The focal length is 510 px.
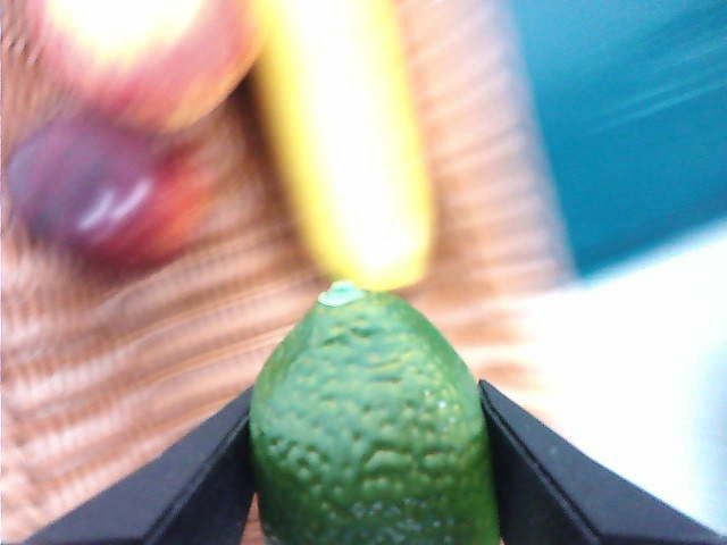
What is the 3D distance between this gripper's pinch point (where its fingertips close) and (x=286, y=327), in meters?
0.120

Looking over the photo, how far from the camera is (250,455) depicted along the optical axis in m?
0.106

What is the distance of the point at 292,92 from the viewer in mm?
209

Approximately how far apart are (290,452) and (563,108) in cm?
23.7

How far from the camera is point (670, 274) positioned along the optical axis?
265mm

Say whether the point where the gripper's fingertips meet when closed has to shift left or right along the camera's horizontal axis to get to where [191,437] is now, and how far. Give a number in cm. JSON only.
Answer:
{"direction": "left", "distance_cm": 3.4}

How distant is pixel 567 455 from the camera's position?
0.087m

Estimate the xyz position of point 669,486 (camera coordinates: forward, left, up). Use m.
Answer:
(0.258, -0.148, -0.106)

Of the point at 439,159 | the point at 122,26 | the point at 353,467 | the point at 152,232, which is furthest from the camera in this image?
the point at 439,159

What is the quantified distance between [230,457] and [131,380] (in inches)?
5.99

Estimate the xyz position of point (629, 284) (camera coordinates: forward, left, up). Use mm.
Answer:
(264, -131, -6)

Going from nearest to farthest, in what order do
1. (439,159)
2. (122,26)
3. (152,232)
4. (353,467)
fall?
(353,467)
(122,26)
(152,232)
(439,159)

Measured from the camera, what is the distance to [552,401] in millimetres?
257

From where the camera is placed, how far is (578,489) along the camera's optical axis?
0.252ft

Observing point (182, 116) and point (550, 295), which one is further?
point (550, 295)

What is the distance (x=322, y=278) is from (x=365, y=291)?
0.131 meters

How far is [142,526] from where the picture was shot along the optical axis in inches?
2.77

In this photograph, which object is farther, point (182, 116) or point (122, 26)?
point (182, 116)

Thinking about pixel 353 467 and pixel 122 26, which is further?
pixel 122 26

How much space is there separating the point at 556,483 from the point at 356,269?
143 mm

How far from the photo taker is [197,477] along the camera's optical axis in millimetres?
84

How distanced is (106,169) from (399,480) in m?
0.156

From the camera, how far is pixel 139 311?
22.8 centimetres

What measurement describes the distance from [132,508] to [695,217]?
285 mm

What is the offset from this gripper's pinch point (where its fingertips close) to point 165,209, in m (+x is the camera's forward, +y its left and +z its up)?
(0.077, 0.081, 0.054)

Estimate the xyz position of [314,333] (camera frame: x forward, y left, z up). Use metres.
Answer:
(0.104, 0.012, -0.012)

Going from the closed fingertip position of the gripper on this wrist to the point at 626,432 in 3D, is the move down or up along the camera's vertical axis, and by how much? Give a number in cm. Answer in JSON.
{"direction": "down", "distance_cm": 5.0}
